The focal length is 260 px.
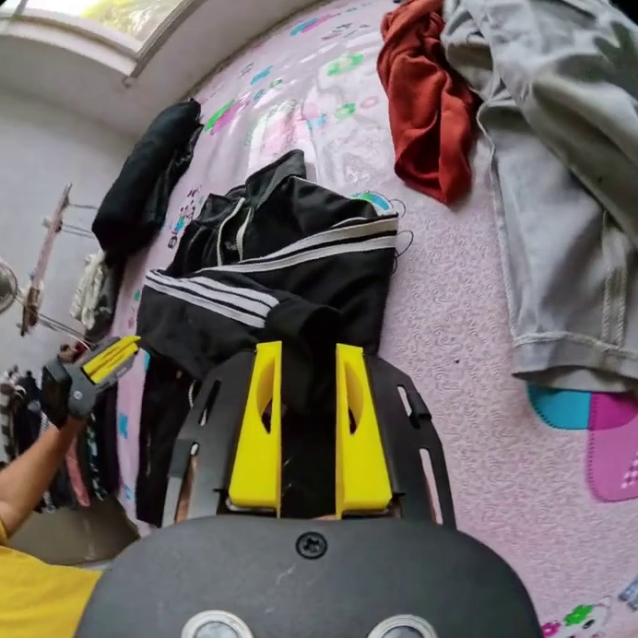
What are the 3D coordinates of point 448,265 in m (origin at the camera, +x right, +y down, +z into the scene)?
(0.117, -0.050, 0.216)

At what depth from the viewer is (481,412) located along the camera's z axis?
0.173 metres

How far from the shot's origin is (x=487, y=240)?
0.201 m

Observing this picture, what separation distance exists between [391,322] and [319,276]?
8.2 cm

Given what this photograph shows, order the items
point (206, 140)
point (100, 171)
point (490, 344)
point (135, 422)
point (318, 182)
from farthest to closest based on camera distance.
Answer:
point (100, 171) > point (206, 140) > point (135, 422) > point (318, 182) > point (490, 344)

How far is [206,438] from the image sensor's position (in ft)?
0.221

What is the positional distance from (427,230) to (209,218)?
34.5 cm

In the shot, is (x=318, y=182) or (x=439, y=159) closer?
(x=439, y=159)

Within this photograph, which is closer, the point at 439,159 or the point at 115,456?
the point at 439,159

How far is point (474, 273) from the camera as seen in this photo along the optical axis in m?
0.202

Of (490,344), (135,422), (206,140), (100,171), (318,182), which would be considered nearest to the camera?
(490,344)

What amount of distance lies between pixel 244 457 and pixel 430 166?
29.3 cm

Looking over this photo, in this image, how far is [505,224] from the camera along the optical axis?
0.178 metres

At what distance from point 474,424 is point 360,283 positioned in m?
0.154

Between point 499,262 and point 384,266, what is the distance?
10.3 centimetres

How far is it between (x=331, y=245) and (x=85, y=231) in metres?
1.545

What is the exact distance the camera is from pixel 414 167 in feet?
0.785

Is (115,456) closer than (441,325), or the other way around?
(441,325)

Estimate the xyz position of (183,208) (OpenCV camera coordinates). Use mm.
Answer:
(-336, -286, 571)

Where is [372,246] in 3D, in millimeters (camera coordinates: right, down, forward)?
(48, -66, 228)

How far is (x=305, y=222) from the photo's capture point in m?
0.279

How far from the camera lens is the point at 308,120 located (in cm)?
38.5

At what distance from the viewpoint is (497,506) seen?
0.468ft
